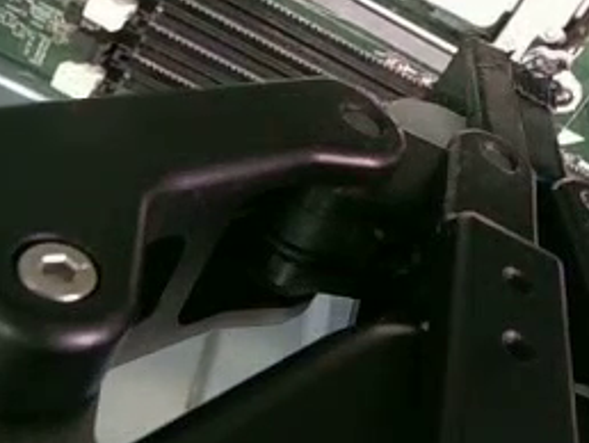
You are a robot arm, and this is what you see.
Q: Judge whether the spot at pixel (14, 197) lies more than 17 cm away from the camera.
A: no
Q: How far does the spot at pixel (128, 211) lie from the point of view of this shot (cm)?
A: 8.3 cm
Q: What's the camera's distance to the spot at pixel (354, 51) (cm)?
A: 22.1 cm
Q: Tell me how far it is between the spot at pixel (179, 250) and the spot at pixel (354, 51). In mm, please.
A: 137 mm
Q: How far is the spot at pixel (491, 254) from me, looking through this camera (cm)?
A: 9.4 cm
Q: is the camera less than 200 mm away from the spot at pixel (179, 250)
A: yes
